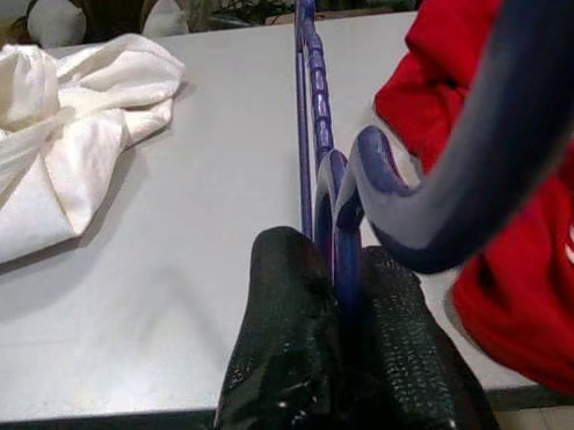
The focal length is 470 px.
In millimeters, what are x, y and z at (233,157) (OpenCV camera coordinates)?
(-42, -46, 374)

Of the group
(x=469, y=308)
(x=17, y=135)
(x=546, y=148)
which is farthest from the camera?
(x=17, y=135)

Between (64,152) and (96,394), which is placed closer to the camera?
(96,394)

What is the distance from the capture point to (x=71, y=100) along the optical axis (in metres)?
0.42

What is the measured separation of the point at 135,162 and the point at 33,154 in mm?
101

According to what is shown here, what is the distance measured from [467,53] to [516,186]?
354 mm

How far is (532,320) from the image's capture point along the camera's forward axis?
17.7cm

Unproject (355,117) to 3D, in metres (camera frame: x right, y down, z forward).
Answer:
(0.061, -0.086, 0.417)

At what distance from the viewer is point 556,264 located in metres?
0.20

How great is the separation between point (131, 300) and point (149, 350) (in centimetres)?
3.8

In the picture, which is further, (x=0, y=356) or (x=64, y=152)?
(x=64, y=152)

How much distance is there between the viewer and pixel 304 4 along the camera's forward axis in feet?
0.68

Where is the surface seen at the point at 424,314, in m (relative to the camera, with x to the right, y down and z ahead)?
(0.021, 0.015, 0.070)

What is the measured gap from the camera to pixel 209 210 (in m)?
0.31

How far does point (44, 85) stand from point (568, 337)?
14.37 inches

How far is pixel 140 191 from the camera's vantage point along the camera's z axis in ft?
1.12

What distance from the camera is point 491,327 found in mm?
188

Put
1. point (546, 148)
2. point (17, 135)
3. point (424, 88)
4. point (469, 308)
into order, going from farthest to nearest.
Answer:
point (424, 88)
point (17, 135)
point (469, 308)
point (546, 148)

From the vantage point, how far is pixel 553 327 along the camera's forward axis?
17.3 centimetres

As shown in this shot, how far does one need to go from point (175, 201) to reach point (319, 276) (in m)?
0.27

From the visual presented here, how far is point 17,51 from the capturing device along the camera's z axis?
13.03 inches

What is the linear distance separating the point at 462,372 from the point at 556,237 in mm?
182

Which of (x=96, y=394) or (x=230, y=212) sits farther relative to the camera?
(x=230, y=212)
